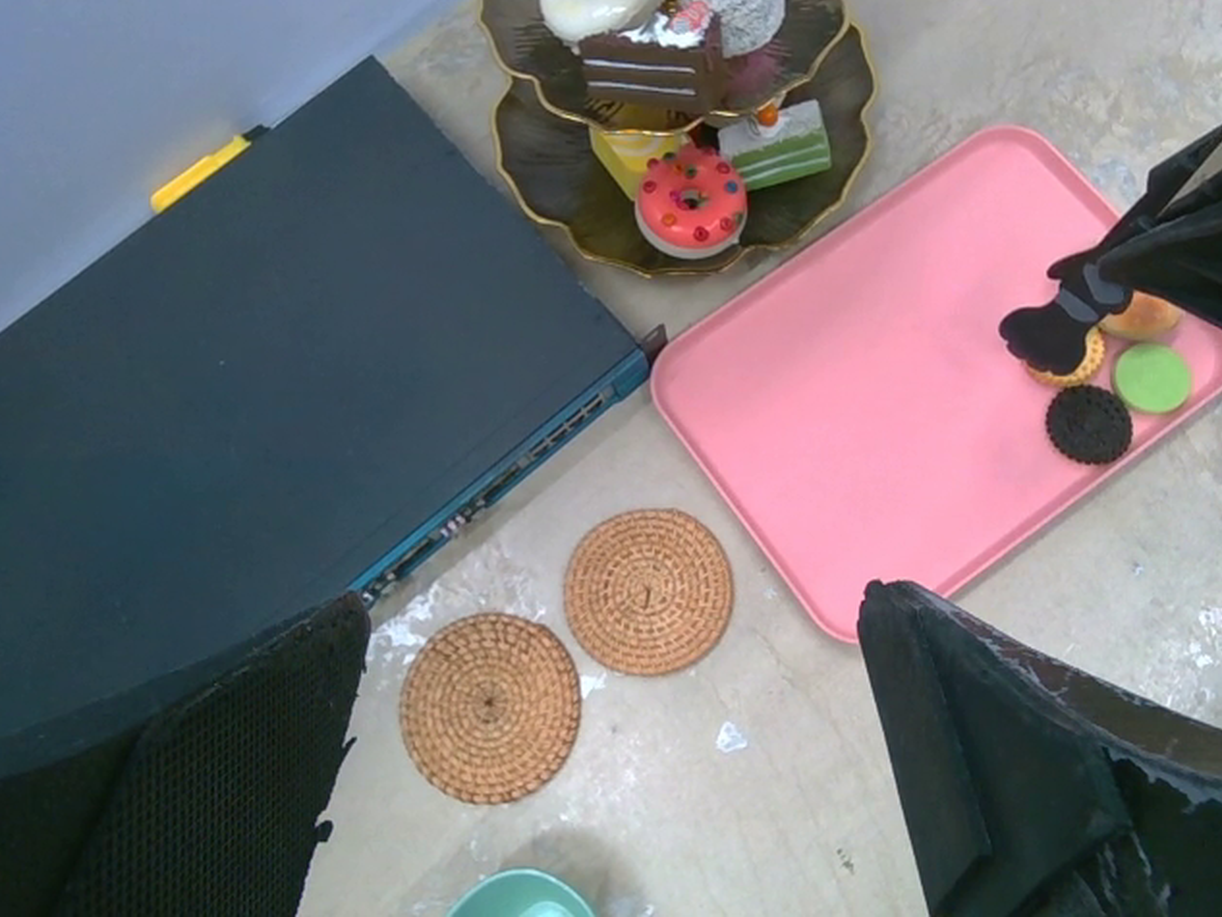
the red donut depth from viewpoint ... 50.1 centimetres
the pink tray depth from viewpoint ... 50.9 centimetres
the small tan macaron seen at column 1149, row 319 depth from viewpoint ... 47.8 centimetres
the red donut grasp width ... 6.6 centimetres
